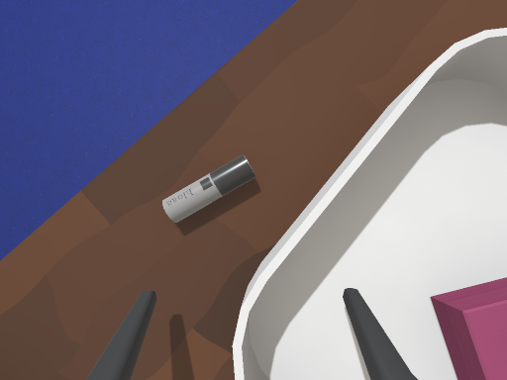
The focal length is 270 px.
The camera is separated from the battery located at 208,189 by 14.0 cm.
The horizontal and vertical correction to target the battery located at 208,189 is 2.1 cm left and 3.8 cm up.
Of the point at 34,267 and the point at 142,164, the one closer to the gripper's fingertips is the point at 142,164.
